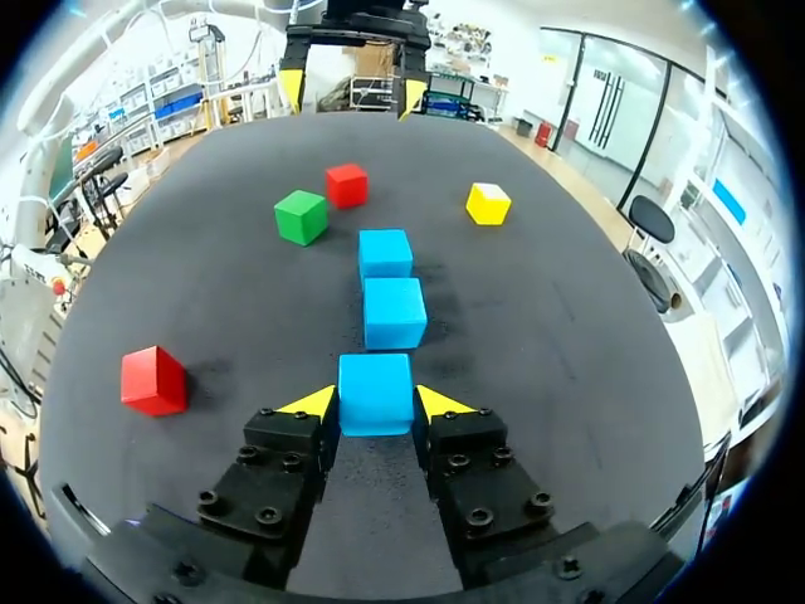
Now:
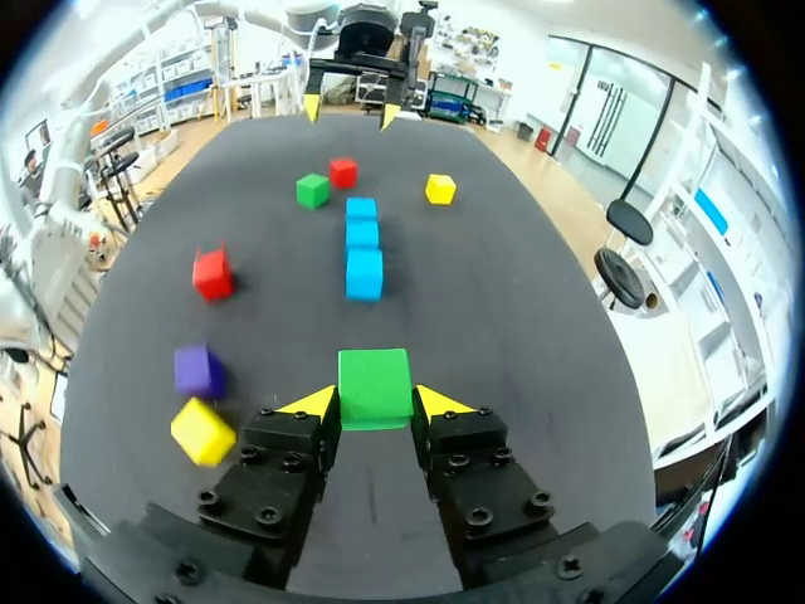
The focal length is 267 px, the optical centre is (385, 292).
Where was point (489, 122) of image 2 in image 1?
[488, 120]
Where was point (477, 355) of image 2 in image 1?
[568, 466]
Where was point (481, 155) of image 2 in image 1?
[511, 154]
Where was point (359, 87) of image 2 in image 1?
[352, 92]
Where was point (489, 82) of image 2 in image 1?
[485, 79]
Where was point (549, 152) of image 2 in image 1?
[550, 148]
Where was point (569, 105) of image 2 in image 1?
[566, 97]
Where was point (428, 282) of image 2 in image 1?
[500, 364]
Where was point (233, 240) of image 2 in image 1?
[190, 305]
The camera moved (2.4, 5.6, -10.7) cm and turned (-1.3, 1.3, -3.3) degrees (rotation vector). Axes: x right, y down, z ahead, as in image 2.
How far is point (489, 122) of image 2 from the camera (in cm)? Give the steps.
Same point in image 1: (488, 120)
Lens distortion: too large to triangulate
Depth ≈ 332.1 cm
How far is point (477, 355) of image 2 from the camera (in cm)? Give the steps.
Same point in image 1: (568, 466)
Lens distortion: too large to triangulate
Depth ≈ 22.0 cm
